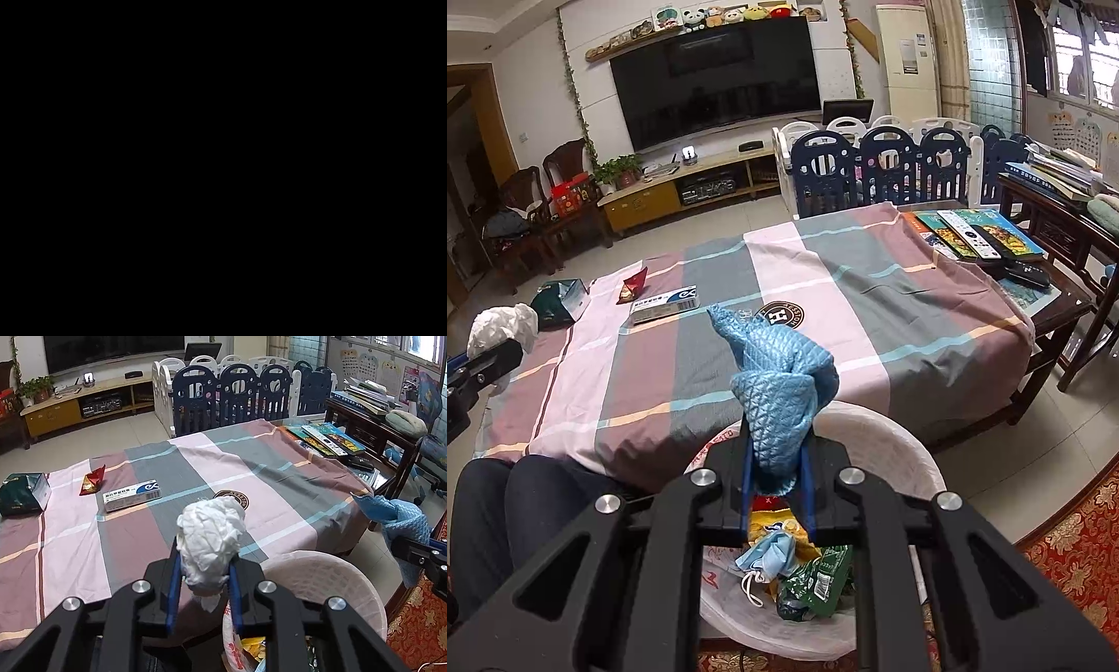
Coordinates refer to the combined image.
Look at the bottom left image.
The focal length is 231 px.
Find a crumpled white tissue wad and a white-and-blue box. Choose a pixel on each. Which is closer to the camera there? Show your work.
Crumpled white tissue wad: at (210, 534), depth ≈ 10.8 cm
White-and-blue box: at (132, 496), depth ≈ 50.9 cm
Depths: 10.8 < 50.9
Answer: crumpled white tissue wad
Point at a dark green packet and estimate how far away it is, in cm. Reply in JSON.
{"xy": [22, 495], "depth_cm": 45.5}
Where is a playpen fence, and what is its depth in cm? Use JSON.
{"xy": [249, 392], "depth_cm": 179.8}
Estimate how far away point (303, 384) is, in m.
1.941
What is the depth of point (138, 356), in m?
2.358
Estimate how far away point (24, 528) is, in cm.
43.6
